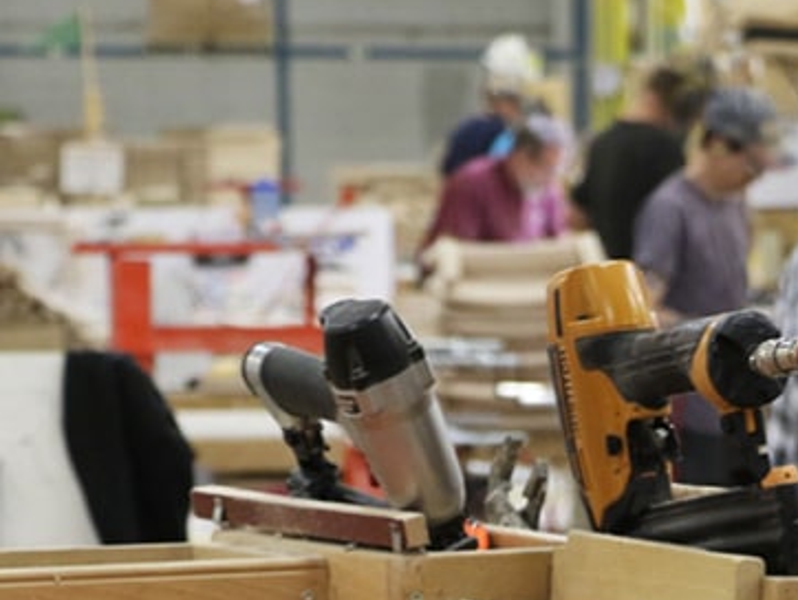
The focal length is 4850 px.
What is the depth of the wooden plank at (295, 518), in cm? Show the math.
Opposite edges: (190, 503), (430, 534)
Real size ≈ 21.5 cm
Size in pixels = √((430 − 190)² + (534 − 503)²) = 242 px
Depth = focal length × real size ÷ size in pixels = 4850 × 21.5 ÷ 242 = 430.9 cm
